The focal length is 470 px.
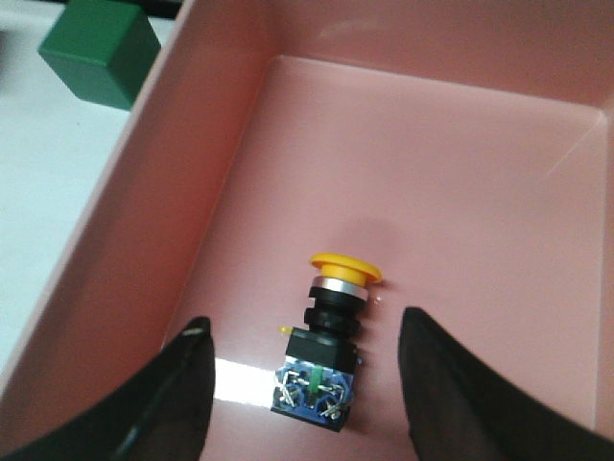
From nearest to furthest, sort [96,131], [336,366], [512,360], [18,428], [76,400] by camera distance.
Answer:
[18,428]
[76,400]
[336,366]
[512,360]
[96,131]

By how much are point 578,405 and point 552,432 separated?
204mm

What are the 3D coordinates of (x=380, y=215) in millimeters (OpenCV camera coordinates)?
(45, -2, 277)

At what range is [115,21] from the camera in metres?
0.290

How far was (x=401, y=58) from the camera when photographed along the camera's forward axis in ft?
0.984

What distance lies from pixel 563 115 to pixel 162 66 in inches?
9.54

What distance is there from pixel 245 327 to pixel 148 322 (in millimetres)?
51

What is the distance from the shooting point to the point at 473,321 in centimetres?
25.1

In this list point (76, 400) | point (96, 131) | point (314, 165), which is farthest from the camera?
point (96, 131)

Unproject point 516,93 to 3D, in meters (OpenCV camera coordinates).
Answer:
(0.136, -0.080, 0.305)

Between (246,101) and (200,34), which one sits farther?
(246,101)

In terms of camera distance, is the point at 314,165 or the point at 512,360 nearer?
the point at 512,360

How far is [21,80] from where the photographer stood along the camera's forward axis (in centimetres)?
33.7

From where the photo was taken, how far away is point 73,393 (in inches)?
7.35

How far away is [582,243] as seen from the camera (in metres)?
0.265

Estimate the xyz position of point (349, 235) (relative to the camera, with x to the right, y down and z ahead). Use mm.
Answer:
(27, 9, 274)

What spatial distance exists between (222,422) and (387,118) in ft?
0.662

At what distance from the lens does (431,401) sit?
0.303ft

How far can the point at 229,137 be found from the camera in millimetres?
282

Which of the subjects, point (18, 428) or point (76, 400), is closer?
point (18, 428)

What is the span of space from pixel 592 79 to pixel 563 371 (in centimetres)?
16.7

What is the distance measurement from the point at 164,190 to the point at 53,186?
12.6 cm

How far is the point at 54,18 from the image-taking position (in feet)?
1.176
